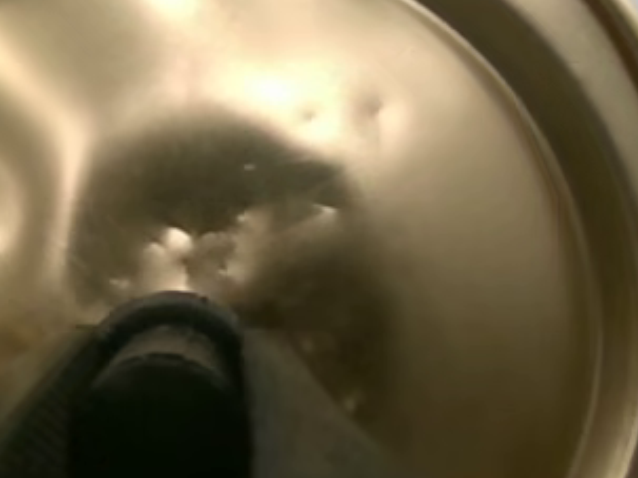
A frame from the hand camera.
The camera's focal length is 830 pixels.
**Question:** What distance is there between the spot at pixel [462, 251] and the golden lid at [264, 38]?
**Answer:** 0.048 m

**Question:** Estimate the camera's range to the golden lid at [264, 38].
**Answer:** 0.131 m

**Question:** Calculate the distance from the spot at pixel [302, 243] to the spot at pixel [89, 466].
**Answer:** 0.047 m

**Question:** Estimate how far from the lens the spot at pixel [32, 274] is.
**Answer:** 0.132 m

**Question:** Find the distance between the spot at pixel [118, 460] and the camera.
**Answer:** 0.114 m

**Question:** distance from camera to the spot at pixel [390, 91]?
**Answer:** 0.134 m

